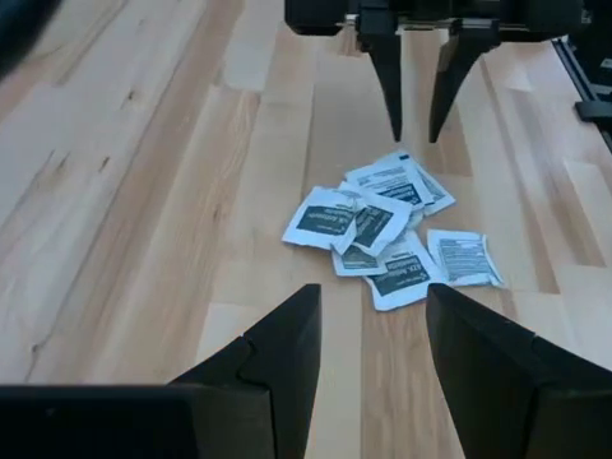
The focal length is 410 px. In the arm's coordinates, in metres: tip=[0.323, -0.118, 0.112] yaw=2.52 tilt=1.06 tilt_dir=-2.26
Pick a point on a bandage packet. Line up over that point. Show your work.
Bandage packet: pixel (457, 247)
Where the gripper would land: (333, 433)
Gap right in the image ≈ 0.082 m
Gap up in the image ≈ 0.118 m
Image right, in the arm's axes = (cos(yaw), sin(yaw)) = (cos(2.52), sin(2.52)) = (-0.813, 0.582)
Image up, in the arm's axes = (-sin(yaw), cos(yaw)) = (-0.582, -0.813)
Move = gap right × image right + gap up × image up = 0.082 × (-0.813, 0.582) + 0.118 × (-0.582, -0.813) = (-0.135, -0.048) m
New position = tip + move = (0.323, -0.118) + (-0.135, -0.048) = (0.188, -0.166) m
Length of the move = √((-0.135)² + (-0.048)²) = 0.143 m
Already lined up (within 0.02 m)? 0.143 ≥ 0.02, so no
